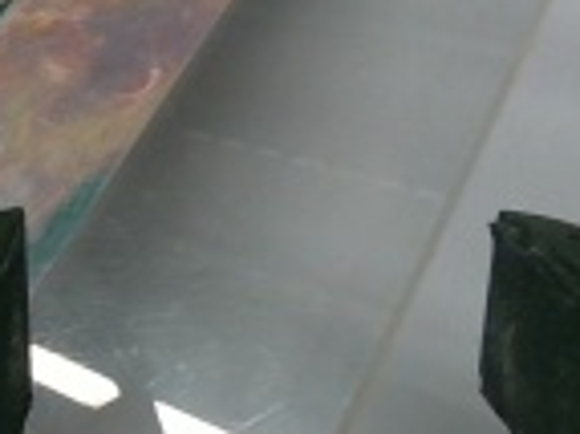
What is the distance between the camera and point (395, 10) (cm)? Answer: Approximately 17.1 centimeters
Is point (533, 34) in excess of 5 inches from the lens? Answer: Yes
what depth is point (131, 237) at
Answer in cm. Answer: Approximately 16.4 centimeters
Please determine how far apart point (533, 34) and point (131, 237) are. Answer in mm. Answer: Approximately 81 millimeters
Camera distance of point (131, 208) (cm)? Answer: Approximately 16.6 centimeters
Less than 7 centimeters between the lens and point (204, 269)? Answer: No
